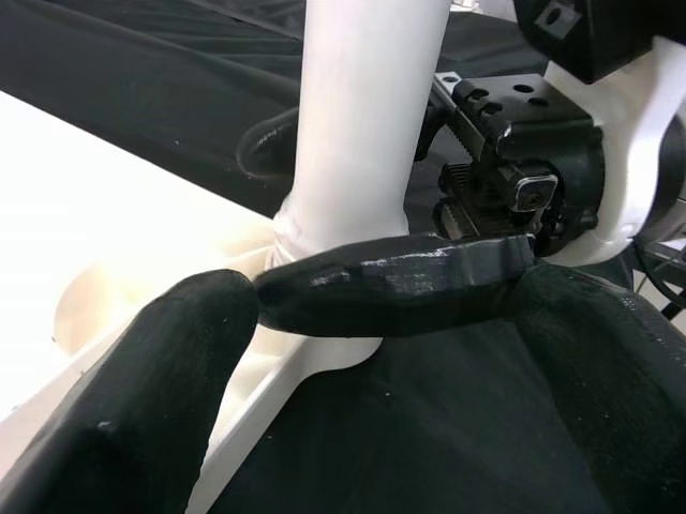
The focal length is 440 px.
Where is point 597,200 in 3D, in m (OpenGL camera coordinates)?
(0.075, 0.017, -0.128)

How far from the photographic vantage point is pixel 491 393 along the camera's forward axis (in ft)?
0.660

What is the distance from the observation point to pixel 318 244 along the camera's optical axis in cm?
14.8

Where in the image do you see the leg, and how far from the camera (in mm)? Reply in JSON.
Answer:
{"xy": [364, 130], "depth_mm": 124}

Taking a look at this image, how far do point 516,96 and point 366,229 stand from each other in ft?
0.205

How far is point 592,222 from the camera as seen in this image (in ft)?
0.427

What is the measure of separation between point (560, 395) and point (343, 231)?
8.3 centimetres

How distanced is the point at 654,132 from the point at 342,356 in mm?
136

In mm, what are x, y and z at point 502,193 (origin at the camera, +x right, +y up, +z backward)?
(47, 19, -131)

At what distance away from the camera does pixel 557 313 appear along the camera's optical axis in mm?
82

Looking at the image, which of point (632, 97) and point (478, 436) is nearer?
point (632, 97)

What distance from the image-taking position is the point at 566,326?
3.10 inches

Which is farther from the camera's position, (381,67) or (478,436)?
(478,436)

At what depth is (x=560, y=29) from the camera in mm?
109

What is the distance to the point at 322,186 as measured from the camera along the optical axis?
0.138 metres

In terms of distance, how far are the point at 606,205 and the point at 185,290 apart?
0.388ft

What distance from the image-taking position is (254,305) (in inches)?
3.58
